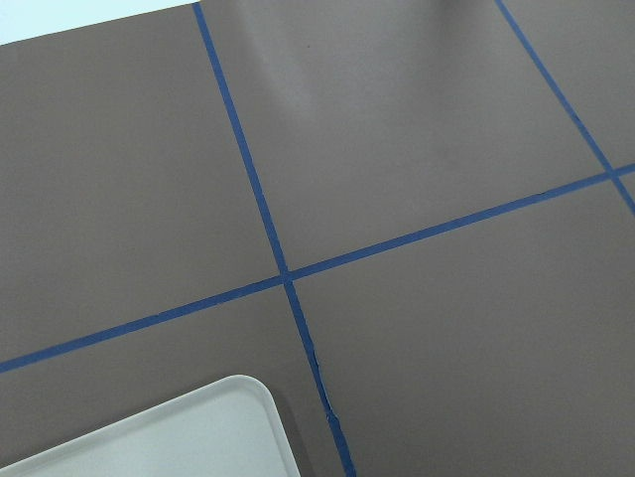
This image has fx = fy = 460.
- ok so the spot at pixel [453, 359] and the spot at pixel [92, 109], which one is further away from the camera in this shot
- The spot at pixel [92, 109].
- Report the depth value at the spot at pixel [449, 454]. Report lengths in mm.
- ~424 millimeters.
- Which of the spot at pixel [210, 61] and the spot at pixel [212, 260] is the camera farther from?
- The spot at pixel [210, 61].
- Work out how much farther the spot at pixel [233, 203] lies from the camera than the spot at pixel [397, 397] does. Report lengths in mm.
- ~67 millimeters.
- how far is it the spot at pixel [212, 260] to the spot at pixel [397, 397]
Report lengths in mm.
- ~229 millimeters.
